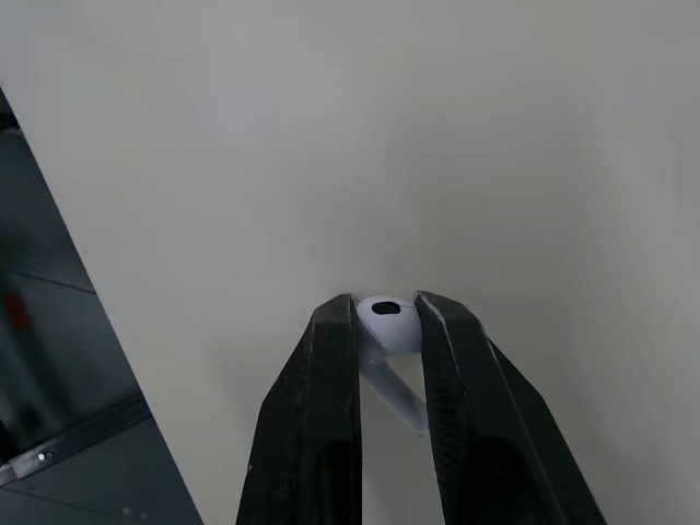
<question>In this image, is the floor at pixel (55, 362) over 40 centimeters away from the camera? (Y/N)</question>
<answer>Y.</answer>
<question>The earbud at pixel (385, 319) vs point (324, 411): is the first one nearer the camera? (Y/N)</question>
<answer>N.</answer>
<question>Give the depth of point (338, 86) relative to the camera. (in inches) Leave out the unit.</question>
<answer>3.8</answer>
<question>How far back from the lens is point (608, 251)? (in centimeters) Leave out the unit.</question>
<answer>9.7</answer>
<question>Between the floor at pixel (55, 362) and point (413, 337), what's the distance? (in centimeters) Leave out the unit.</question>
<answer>84.7</answer>
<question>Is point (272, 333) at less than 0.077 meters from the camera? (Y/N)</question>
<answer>N.</answer>
